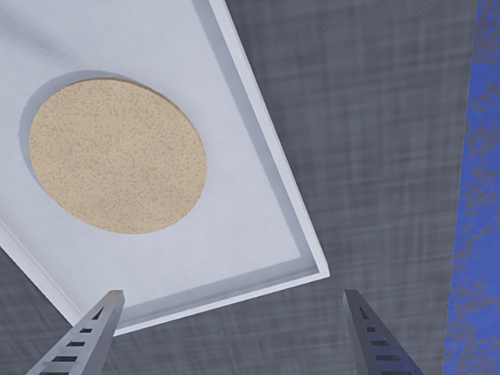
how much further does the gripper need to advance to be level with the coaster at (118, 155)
0.075 meters

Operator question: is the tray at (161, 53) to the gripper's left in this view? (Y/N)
Y

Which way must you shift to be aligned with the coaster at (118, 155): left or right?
left

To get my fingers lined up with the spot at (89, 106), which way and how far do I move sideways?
left: 0.070 meters

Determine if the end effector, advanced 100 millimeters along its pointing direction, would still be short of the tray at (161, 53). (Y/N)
N

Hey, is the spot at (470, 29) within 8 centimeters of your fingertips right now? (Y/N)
N

